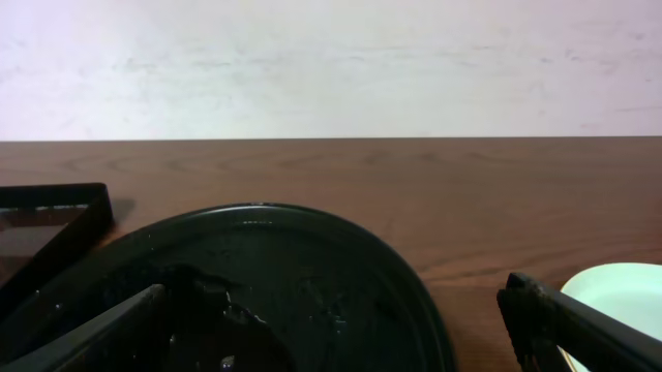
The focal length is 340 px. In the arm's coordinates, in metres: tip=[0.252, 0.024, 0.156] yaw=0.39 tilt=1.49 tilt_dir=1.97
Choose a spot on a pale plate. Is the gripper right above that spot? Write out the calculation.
Pale plate: pixel (617, 287)
Going straight down, the gripper lands: below the image
Error right in the image ≈ 0.241 m
Error up in the image ≈ 0.144 m
Image right, in the arm's axes = (cos(yaw), sin(yaw)) = (cos(0.39), sin(0.39)) = (0.925, 0.380)
Image up, in the arm's axes = (-sin(yaw), cos(yaw)) = (-0.380, 0.925)
Move = error right * image right + error up * image up = 0.241 * (0.925, 0.380) + 0.144 * (-0.380, 0.925) = (0.168, 0.225) m
Goal = tip + move = (0.252, 0.024) + (0.168, 0.225) = (0.420, 0.249) m
Distance to move = sqrt(0.168^2 + 0.225^2) = 0.281 m
Lined up (within 0.02 m)? 0.281 >= 0.02, so no
